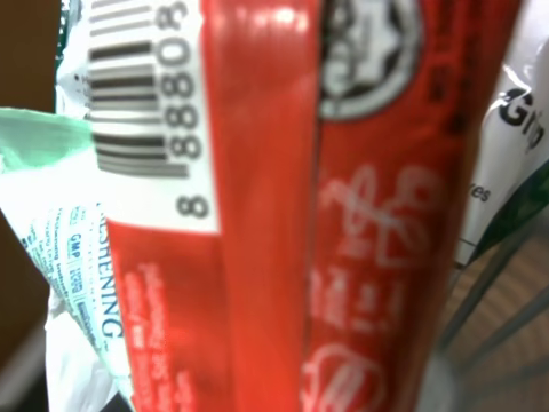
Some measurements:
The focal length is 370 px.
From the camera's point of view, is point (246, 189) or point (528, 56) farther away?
That's point (528, 56).
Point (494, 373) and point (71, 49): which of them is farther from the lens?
Probably point (494, 373).
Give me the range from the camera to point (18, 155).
Around 12.1 cm.
